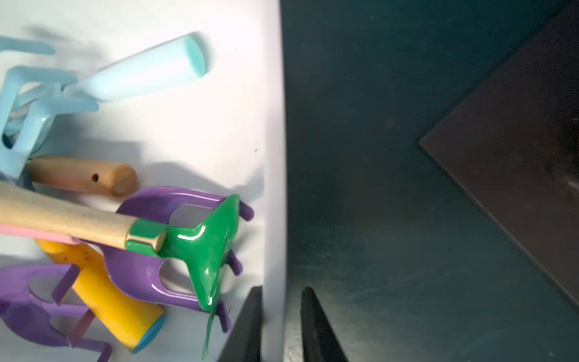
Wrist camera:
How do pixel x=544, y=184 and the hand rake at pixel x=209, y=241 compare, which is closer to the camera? the hand rake at pixel x=209, y=241
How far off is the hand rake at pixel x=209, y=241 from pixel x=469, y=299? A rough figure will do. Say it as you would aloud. six inches
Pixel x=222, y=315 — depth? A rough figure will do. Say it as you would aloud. five inches
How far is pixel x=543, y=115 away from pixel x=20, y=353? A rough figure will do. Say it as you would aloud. thirteen inches
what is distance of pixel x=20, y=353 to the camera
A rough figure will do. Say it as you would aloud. five inches
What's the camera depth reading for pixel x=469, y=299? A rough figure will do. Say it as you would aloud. six inches
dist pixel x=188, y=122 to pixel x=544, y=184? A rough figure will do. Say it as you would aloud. eight inches
